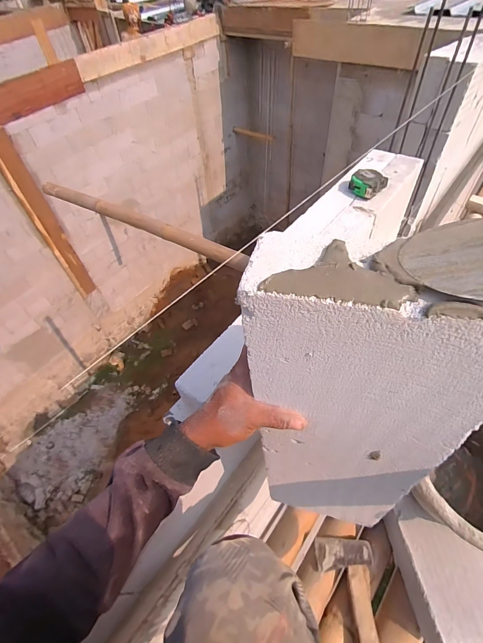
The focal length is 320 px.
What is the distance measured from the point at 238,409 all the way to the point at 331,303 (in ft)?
0.584

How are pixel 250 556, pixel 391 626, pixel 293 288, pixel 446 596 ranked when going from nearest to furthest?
pixel 293 288
pixel 250 556
pixel 446 596
pixel 391 626

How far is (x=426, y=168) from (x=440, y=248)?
1.066 m

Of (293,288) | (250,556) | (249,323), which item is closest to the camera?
(293,288)

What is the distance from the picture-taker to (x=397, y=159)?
2.953ft

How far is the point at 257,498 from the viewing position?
129.9 centimetres

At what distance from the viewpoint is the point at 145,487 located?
0.326 meters

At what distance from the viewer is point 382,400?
28.0 centimetres

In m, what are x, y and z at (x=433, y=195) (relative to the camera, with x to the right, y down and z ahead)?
(0.764, -0.504, 1.282)

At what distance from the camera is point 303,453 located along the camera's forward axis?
43.4 centimetres

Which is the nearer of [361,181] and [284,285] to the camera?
[284,285]

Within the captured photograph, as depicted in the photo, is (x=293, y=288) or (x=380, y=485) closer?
(x=293, y=288)

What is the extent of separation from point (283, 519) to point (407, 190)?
885 mm

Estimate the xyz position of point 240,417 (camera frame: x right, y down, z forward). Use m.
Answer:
(-0.001, 0.101, 0.339)

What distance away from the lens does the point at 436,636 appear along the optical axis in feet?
1.573

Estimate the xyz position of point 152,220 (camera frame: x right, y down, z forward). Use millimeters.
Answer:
(-414, -470, 1492)

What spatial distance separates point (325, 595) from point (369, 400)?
0.515 m

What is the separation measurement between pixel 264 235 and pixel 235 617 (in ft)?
0.999

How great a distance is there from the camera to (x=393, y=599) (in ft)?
1.882

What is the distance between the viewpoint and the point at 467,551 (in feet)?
1.750

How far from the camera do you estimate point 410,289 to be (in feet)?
0.663

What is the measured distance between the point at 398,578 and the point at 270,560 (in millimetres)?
466
